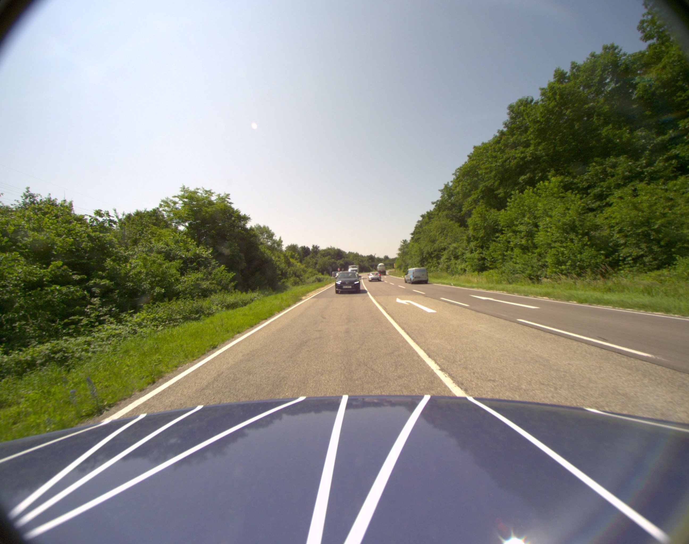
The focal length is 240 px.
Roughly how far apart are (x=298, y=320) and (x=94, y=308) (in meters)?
6.13

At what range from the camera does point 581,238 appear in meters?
14.0

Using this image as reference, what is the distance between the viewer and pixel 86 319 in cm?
738

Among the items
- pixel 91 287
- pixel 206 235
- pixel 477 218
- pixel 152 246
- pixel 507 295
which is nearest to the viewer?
pixel 91 287

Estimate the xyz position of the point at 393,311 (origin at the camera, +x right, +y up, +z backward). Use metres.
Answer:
(1.95, -1.51, -9.96)

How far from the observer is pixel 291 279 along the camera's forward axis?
32.5 meters

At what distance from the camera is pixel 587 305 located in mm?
9375

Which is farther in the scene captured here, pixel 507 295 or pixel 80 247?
pixel 507 295

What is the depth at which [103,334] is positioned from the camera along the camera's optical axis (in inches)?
262

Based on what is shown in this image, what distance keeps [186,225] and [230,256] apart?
6489mm

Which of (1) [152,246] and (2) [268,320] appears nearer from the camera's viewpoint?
(2) [268,320]

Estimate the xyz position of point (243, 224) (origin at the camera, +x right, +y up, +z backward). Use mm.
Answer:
(-10207, 4960, -24058)

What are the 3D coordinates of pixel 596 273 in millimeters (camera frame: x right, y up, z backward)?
(13962, 80, -13476)

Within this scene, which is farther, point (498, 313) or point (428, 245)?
point (428, 245)

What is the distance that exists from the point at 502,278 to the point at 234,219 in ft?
77.1

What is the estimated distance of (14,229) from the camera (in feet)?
26.6

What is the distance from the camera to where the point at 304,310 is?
1102cm

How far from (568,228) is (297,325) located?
1744cm

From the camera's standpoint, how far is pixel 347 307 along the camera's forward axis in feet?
38.2

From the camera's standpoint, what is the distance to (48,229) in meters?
9.03

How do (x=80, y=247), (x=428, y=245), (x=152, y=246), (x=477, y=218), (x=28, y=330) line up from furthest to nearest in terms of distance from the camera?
(x=428, y=245)
(x=477, y=218)
(x=152, y=246)
(x=80, y=247)
(x=28, y=330)

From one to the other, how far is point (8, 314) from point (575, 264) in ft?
77.6

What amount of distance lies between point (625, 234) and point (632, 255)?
8.11 ft
